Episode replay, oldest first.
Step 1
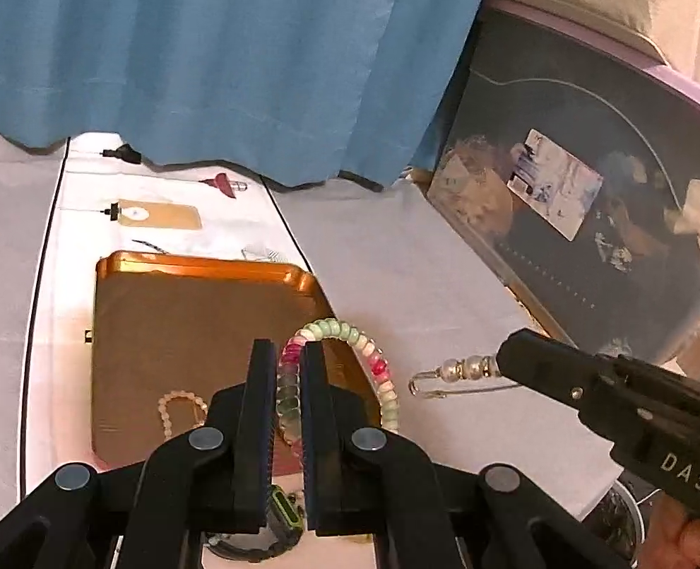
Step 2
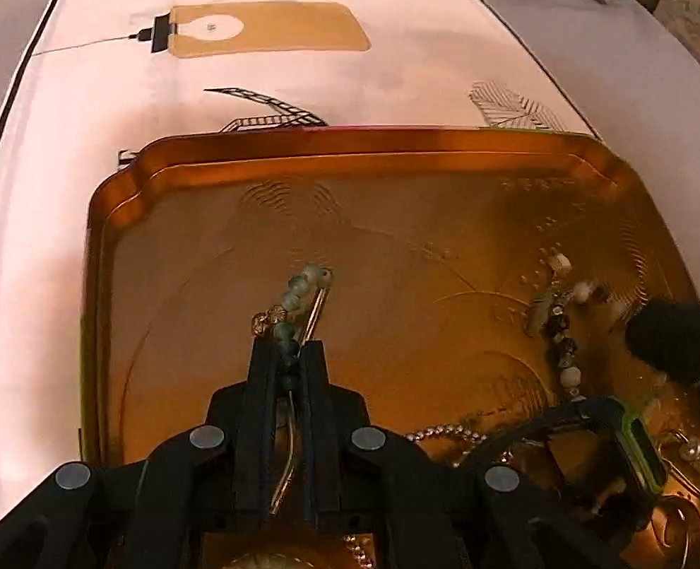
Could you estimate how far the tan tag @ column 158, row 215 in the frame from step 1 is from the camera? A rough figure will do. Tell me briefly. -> It's roughly 52 centimetres from the lens.
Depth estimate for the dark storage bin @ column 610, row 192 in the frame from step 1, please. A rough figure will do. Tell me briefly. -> Around 53 centimetres.
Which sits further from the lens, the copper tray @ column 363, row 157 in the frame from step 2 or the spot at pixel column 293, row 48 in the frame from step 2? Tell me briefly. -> The spot at pixel column 293, row 48 in the frame from step 2, I'd say.
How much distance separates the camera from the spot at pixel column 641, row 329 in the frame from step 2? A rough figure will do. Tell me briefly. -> 14 centimetres from the camera.
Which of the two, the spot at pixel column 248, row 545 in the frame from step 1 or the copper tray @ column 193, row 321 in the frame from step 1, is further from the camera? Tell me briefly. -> The copper tray @ column 193, row 321 in the frame from step 1, it's more distant.
